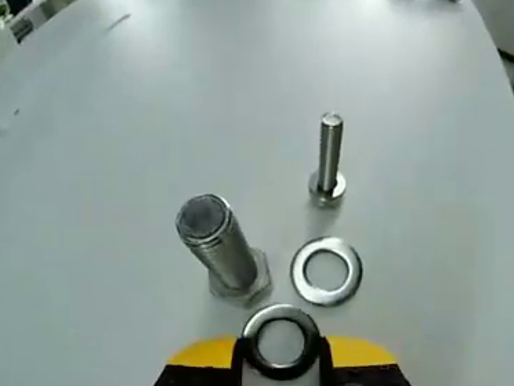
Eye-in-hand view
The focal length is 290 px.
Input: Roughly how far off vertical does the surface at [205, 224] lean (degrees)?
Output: 85
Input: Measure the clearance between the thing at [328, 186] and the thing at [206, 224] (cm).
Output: 4.1
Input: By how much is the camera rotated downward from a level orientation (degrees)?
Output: 56
